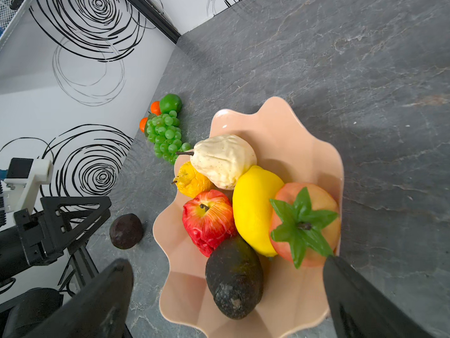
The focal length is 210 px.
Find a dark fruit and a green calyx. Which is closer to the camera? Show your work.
Dark fruit: at (126, 227), depth ≈ 41.3 cm
Green calyx: at (289, 231), depth ≈ 14.6 cm
Compare the depths: 14.6 < 41.3
Closer: green calyx
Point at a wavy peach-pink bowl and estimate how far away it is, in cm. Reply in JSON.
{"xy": [300, 158], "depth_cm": 23.2}
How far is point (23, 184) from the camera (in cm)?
30.9
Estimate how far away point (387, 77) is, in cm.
23.7
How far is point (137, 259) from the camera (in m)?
0.42
